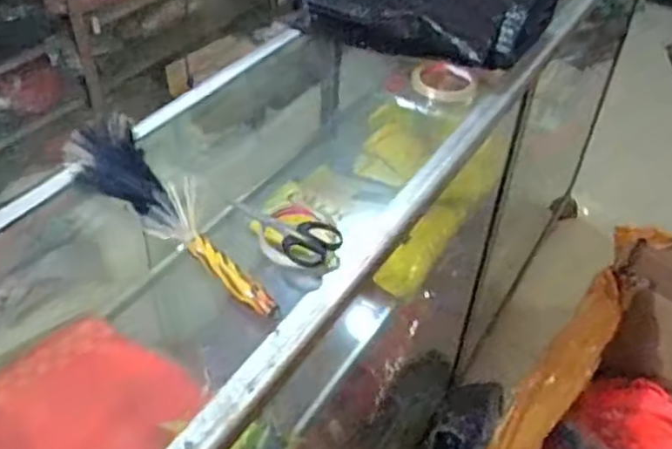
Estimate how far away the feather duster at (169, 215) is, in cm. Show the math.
Opposite edges: (81, 127), (265, 316)
Physical span ≈ 28.1 cm
Span in pixels = √((265 - 81)² + (316 - 127)²) = 264 px
Focal length ≈ 680 px
Distance from the camera = focal length × physical span / span in pixels = 680 × 28.1 / 264 = 72.4 cm
